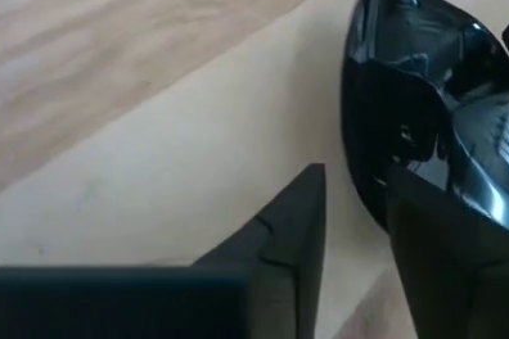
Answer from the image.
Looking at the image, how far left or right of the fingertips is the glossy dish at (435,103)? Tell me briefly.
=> Estimate: 2.4 cm to the right.
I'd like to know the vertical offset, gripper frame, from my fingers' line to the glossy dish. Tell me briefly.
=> Around 1.5 cm up, I think.
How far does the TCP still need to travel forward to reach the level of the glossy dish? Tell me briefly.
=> About 1.8 cm.
